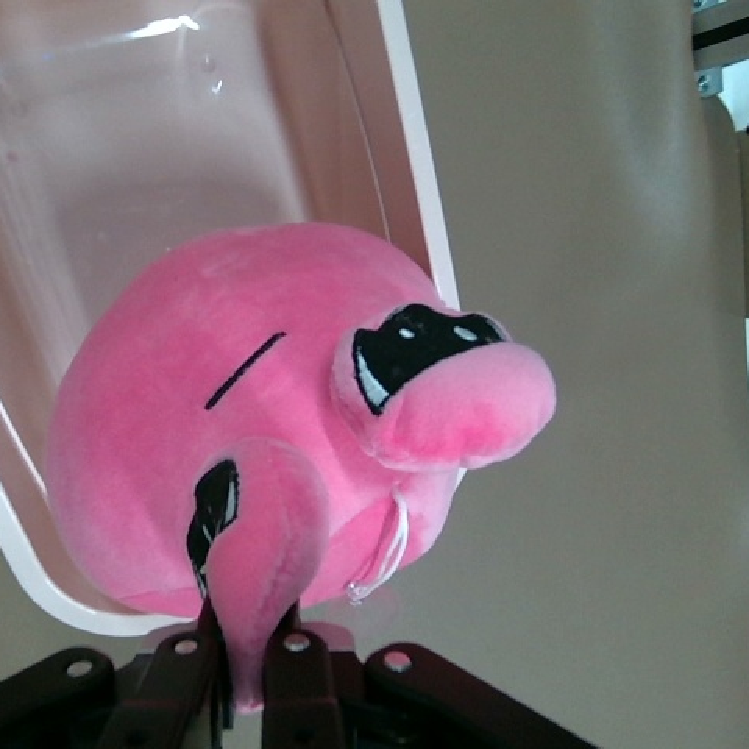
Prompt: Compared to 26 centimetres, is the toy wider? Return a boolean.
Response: false

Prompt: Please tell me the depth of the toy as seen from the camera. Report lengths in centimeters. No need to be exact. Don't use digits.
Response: nineteen centimetres

